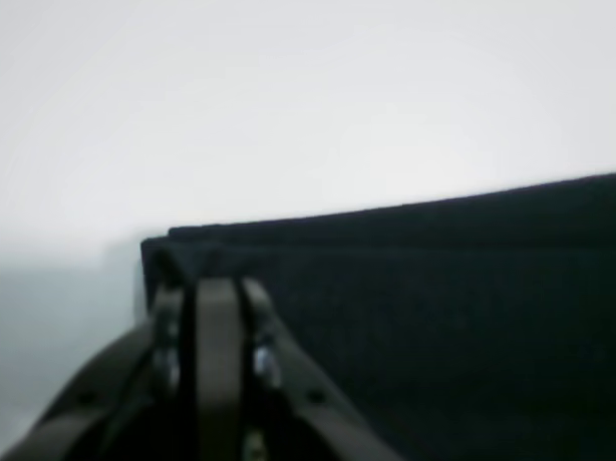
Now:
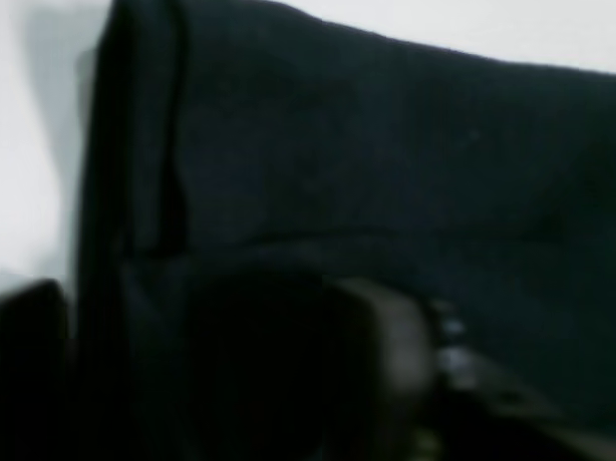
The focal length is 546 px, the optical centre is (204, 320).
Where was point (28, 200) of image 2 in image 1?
[254, 155]
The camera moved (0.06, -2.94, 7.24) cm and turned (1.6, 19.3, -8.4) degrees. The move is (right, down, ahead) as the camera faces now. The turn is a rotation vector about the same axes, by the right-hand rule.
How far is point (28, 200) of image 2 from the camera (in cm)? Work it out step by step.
Match in image 1: (254, 155)
Lens distortion: small
Corrected for the turn = (254, 155) rotated by (-1.6, -19.3, 8.4) degrees = (91, 164)
Shift in x = 91 - 28 = 63 px
Pixels from centre = 91 - 204 = -113 px
Depth = (focal length · move right - pixels from centre · move ahead) / shift = (546 · 0.06 - (-113) · 7.24) / 63 = (32.76 - (-818.12)) / 63 = 850.88 / 63 = 13.5 cm
